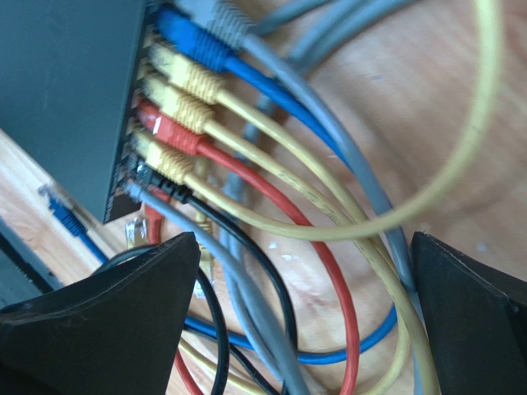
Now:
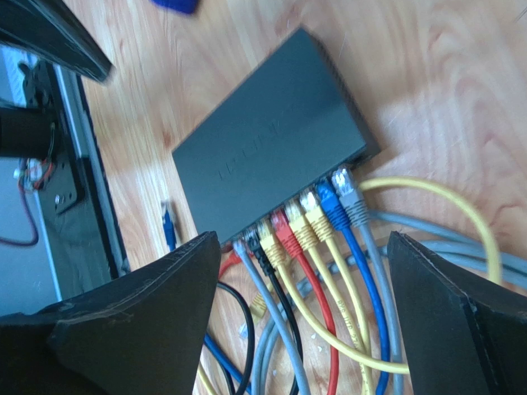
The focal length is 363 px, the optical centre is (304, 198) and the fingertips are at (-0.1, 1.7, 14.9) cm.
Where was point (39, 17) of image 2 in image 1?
out of view
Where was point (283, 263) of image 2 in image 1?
[188, 171]
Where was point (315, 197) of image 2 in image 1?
[166, 46]
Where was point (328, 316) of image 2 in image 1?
[288, 208]
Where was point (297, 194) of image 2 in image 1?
[143, 59]
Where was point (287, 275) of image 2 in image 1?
[203, 184]
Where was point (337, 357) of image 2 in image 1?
[330, 255]
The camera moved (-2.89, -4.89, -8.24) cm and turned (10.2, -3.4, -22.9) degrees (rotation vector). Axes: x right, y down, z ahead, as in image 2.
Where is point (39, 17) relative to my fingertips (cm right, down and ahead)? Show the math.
Same point in image 1: out of view, so can't triangulate
Depth by eye ≈ 13.3 cm
Right of the camera ≈ -9.9 cm
Down from the camera ≈ -6.8 cm
From the fingertips = (right, down, depth) − fingertips = (-9.9, -6.8, 13.3) − (-0.1, 1.7, 14.9) = (-9.8, -8.5, -1.6) cm
Between the fingers? no
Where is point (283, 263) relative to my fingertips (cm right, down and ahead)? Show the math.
Same point in image 1: (188, 171)
Lens distortion: small
With the camera's turn undone = (188, 171) rotated by (-10.2, 3.4, 22.9) degrees = (218, 196)
Disparity in y = 196 − 263 = -67 px
Pixels from centre = 196 − 198 = -2 px
Depth = (focal length × move down − pixels from centre × move ahead) ÷ disparity = (363 × (-4.89) − (-2) × (-8.24)) ÷ (-67) = (-1775.07 − 16.48) ÷ (-67) = -1791.55 ÷ (-67) = 26.7 cm
Right of the camera = (x − centre x) × depth ÷ focal length = (283 − 304) × 26.7 ÷ 363 = -1.5 cm
Down from the camera = (y − centre y) × depth ÷ focal length = (263 − 198) × 26.7 ÷ 363 = 4.8 cm
From the fingertips = (right, down, depth) − fingertips = (-1.5, 4.8, 26.7) − (-0.1, 1.7, 14.9) = (-1.4, 3.1, 11.8) cm
Between the fingers? no
